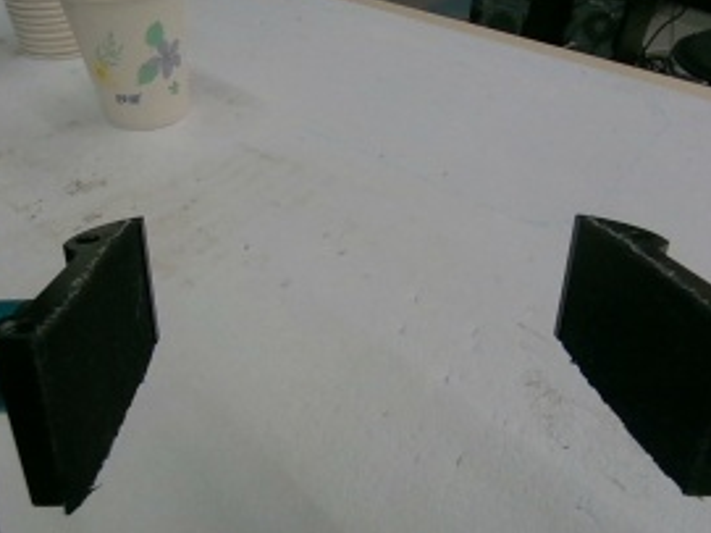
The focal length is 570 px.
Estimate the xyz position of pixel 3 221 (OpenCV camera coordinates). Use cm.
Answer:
(-17.5, -2.2, 26.9)

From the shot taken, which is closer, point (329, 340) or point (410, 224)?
point (329, 340)

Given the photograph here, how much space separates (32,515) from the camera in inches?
6.44

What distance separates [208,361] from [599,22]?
1.658 meters

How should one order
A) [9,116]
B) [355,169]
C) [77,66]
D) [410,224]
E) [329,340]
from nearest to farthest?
[329,340], [410,224], [355,169], [9,116], [77,66]

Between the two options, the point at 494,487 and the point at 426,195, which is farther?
the point at 426,195

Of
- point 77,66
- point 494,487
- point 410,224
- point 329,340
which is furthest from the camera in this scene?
point 77,66

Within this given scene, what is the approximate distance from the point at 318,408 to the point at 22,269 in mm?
152

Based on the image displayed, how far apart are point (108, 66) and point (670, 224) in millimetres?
305

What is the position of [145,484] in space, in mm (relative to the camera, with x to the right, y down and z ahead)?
(-67, 69, 174)

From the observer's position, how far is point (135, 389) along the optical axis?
10.1 cm

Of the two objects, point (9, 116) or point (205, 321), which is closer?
point (205, 321)

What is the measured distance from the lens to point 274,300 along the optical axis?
0.777 feet

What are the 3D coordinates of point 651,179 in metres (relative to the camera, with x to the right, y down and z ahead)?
(0.156, -0.045, 0.314)

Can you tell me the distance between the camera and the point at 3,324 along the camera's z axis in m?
0.071

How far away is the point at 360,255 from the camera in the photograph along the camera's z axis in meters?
0.260

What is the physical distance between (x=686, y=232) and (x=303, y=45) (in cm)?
30.0

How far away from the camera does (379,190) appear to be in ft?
0.984

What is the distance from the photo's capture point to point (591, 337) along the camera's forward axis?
0.349 ft

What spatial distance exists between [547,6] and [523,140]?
1385 mm

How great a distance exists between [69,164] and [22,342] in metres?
0.279

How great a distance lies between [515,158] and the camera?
0.328 m

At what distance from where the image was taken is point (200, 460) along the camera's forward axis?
0.594 ft
